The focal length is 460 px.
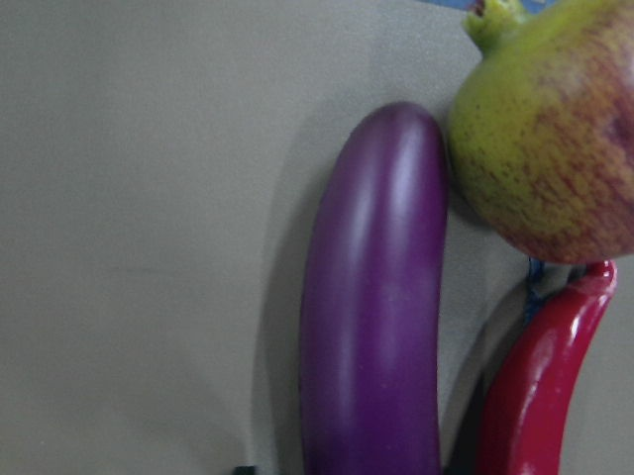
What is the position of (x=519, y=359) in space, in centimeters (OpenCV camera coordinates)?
(6.9, 4.1, 15.7)

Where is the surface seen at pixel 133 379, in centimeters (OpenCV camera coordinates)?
(-5.9, 4.5, 14.7)

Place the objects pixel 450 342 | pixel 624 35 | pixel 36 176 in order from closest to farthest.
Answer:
pixel 624 35, pixel 36 176, pixel 450 342

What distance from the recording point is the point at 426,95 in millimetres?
169

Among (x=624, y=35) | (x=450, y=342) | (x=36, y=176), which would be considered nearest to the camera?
(x=624, y=35)

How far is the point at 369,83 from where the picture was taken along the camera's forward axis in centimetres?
16.6

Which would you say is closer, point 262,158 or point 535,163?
point 535,163

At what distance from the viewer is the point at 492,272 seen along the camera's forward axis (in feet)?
0.561

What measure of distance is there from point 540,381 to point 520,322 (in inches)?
1.06

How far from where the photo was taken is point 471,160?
13.2cm

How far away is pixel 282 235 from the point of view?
15.8 cm

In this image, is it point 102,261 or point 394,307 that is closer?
point 394,307

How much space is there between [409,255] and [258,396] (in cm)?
7.1

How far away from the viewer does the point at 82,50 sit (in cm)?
14.9

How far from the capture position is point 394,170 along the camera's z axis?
130 millimetres

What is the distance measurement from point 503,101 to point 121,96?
11.7 centimetres

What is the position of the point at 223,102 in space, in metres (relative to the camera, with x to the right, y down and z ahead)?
(-0.032, -0.047, 0.156)

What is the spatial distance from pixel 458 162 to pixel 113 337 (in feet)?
0.396

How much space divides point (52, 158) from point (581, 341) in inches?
7.24

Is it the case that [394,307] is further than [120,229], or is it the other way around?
[120,229]

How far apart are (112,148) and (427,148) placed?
0.100m

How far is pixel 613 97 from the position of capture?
0.339ft

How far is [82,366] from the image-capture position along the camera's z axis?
145 mm
